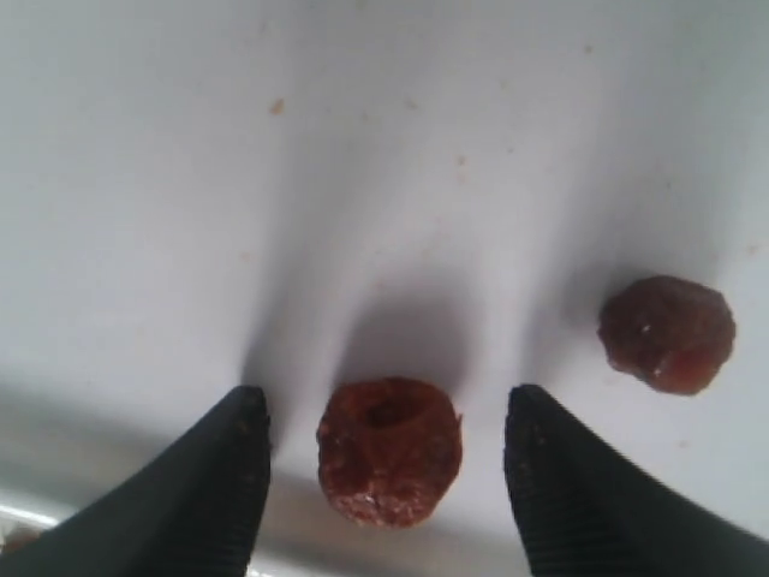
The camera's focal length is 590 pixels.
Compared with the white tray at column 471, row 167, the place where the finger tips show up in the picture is lower.
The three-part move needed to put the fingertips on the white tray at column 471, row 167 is 1.7 cm right, 5.0 cm up and 1.8 cm forward.
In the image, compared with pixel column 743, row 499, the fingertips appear higher.
